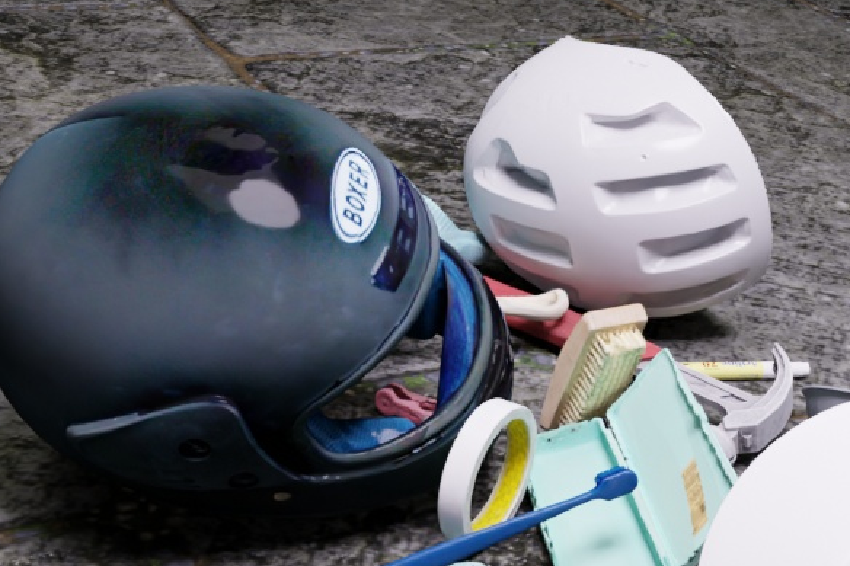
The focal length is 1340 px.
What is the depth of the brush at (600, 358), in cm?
94.6
